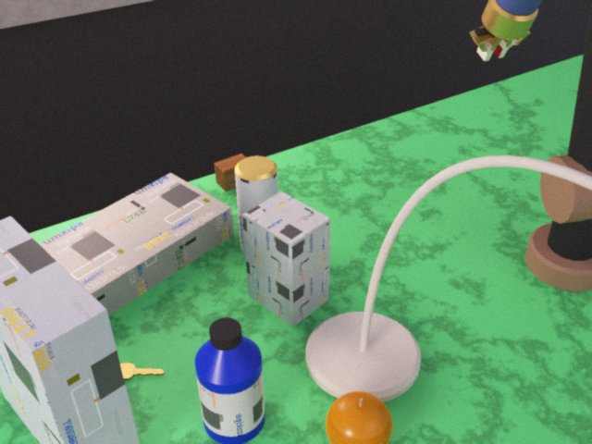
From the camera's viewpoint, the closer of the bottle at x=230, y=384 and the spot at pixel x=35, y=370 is the spot at pixel x=35, y=370.
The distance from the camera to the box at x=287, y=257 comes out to 30 inches.
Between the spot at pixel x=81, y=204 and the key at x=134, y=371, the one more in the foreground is the key at x=134, y=371.
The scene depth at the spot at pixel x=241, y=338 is 26 inches.
